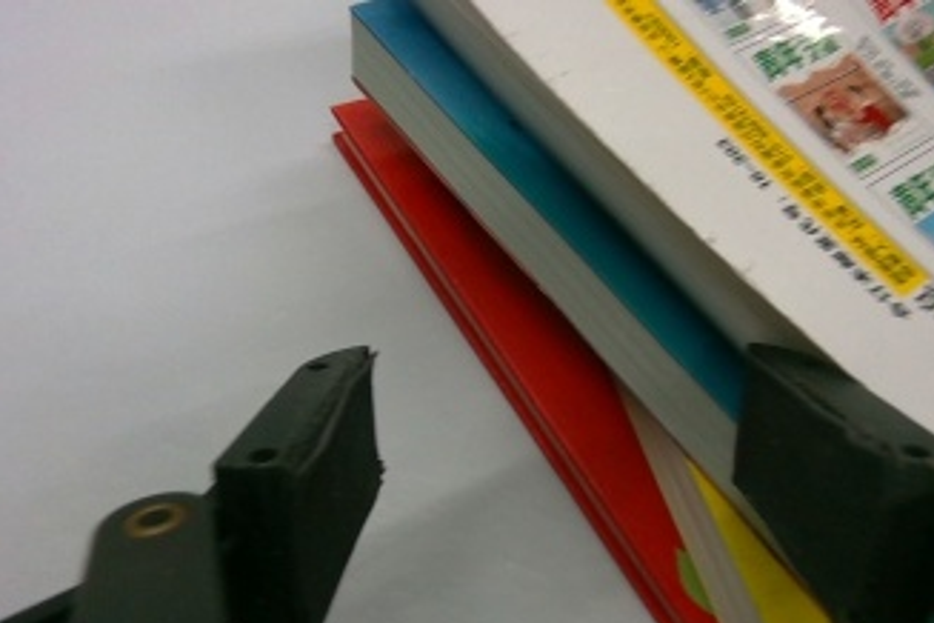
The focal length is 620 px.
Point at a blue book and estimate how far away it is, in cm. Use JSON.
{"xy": [661, 344], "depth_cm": 11.5}
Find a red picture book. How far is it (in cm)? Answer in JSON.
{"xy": [555, 378], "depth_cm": 14.6}
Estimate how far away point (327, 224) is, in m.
0.176
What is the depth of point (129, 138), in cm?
18.2
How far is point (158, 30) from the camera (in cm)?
21.2
